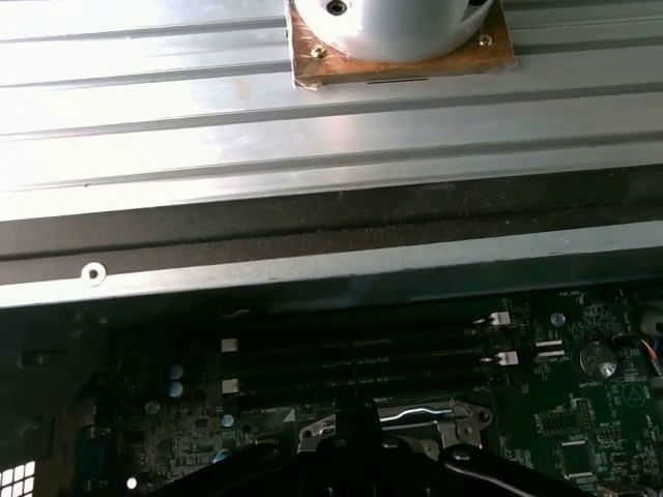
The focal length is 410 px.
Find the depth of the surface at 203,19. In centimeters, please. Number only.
30.7
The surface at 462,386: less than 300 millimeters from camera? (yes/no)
Yes
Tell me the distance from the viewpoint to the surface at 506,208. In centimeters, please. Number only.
8.8
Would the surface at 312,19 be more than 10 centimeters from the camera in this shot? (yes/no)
Yes
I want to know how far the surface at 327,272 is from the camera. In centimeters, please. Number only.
8.6
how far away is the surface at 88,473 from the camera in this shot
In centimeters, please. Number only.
20.2
